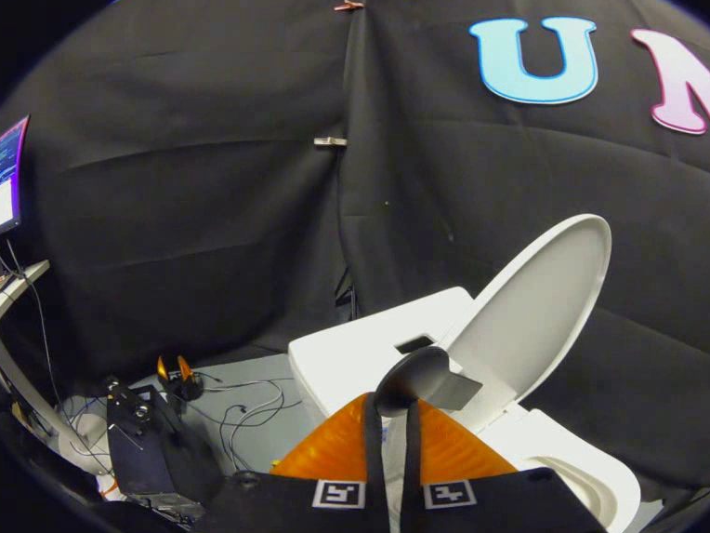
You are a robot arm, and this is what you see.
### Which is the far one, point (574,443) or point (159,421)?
Between point (574,443) and point (159,421), the object deeper in the scene is point (159,421).

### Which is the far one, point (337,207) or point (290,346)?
Between point (337,207) and point (290,346), the object deeper in the scene is point (337,207).

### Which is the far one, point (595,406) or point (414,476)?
Between point (595,406) and point (414,476), the object deeper in the scene is point (595,406).

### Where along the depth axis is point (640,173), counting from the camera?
In camera coordinates, point (640,173) has a depth of 367 mm.

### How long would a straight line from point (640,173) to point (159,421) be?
The vector from point (640,173) to point (159,421) has a length of 1258 mm.

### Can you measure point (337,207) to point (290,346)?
Between point (337,207) and point (290,346), the distance is 766 mm.

